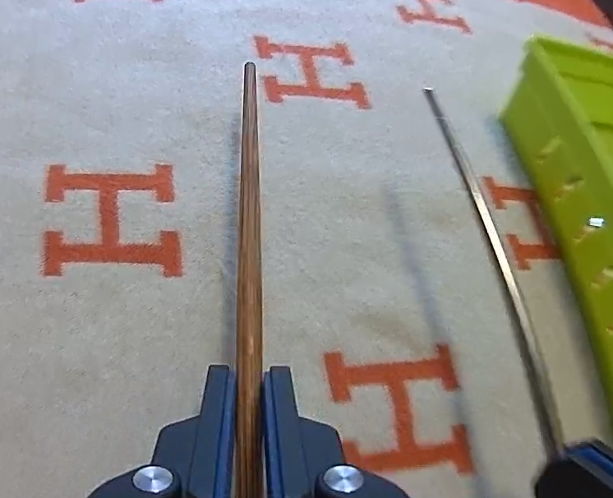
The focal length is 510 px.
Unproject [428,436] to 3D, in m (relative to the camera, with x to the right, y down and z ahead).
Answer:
(0.040, 0.059, 0.150)

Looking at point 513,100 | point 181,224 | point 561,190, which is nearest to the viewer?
point 181,224

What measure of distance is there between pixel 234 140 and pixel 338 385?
0.098m

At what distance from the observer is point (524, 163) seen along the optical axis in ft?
0.720

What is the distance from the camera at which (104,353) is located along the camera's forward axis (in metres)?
0.139

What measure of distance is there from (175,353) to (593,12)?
0.420 m

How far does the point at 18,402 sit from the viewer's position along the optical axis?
0.125 metres

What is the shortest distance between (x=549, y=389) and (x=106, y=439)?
0.501ft

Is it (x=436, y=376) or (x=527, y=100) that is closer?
(x=436, y=376)

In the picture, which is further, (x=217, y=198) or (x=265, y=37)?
(x=265, y=37)

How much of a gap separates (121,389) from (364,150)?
12.8 centimetres

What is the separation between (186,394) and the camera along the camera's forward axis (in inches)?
5.49

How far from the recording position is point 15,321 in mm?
136

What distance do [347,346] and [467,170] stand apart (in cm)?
9.9

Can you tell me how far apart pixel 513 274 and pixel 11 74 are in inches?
8.82

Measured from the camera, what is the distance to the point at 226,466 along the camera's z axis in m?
0.084

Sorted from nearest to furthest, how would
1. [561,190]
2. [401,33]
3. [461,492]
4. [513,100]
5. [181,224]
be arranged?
[461,492] < [181,224] < [561,190] < [513,100] < [401,33]

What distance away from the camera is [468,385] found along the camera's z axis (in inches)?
6.38

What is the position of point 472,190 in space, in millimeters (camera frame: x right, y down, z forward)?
(70, -24, 204)

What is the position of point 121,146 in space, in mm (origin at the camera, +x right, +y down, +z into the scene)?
(-68, -38, 175)

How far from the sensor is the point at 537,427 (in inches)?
6.30

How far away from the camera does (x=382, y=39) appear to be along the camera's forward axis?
0.242 m

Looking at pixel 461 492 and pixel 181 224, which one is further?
pixel 181 224
